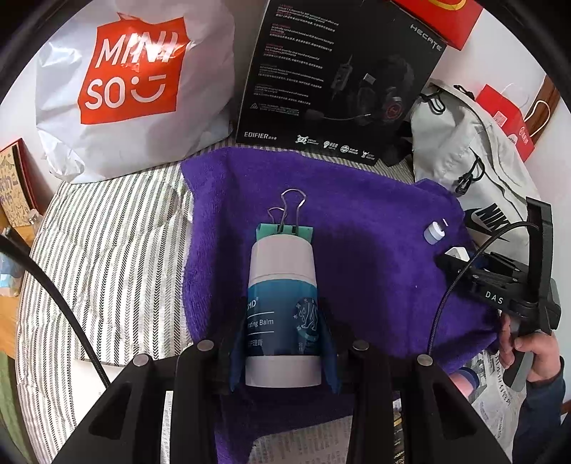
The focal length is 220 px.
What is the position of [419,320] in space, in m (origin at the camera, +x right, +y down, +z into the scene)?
(0.133, 0.070, 0.173)

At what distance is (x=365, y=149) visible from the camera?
27.2 cm

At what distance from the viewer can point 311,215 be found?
203mm

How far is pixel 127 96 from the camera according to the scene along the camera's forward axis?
97mm

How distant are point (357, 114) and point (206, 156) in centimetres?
18.7

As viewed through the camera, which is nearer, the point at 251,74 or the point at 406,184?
the point at 251,74

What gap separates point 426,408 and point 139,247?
199mm

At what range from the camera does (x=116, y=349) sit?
0.11m

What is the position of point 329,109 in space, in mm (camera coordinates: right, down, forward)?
(56, -162, 215)

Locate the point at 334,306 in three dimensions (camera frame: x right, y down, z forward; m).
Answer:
(0.040, 0.044, 0.160)

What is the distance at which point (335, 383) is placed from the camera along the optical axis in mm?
64

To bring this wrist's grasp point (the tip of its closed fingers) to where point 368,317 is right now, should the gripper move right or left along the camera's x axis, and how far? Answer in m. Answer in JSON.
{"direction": "right", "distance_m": 0.070}

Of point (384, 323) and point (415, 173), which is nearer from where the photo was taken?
point (384, 323)

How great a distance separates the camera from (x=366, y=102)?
0.21 meters

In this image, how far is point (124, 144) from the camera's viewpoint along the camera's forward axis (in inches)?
5.43

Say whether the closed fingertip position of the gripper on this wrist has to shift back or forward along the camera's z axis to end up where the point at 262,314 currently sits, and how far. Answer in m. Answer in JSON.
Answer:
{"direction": "back", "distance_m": 0.038}

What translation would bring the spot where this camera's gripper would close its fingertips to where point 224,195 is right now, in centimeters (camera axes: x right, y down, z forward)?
(-4.3, -7.4, 2.7)

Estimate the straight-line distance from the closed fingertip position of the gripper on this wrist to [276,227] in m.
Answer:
0.06

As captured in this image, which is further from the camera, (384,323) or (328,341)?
(384,323)

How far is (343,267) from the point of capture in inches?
7.14

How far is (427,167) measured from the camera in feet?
0.91

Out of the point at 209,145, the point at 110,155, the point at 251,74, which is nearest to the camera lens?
the point at 110,155

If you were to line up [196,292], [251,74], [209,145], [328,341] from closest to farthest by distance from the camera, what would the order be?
[328,341], [196,292], [251,74], [209,145]

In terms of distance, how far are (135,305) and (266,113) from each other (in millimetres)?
227

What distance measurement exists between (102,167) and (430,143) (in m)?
0.43

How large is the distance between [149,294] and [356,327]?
157 millimetres

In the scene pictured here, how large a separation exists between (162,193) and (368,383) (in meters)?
0.21
